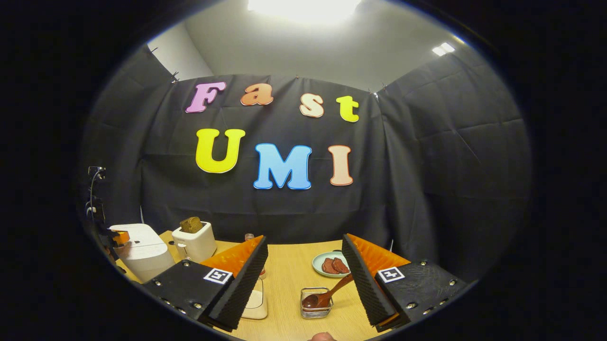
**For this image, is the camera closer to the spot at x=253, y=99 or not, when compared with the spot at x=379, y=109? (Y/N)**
Y

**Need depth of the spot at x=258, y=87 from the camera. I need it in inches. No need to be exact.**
38 inches

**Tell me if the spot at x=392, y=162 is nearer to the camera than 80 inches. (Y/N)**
Y

